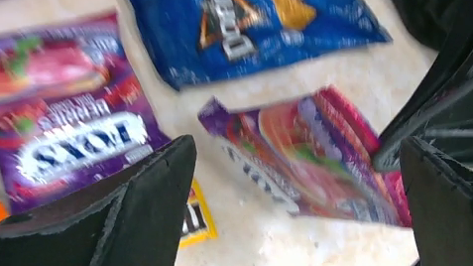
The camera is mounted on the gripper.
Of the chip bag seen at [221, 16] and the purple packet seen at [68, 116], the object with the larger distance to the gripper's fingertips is the chip bag.
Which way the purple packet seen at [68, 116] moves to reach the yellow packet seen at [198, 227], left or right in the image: right.
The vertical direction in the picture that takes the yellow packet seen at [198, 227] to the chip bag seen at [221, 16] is up.
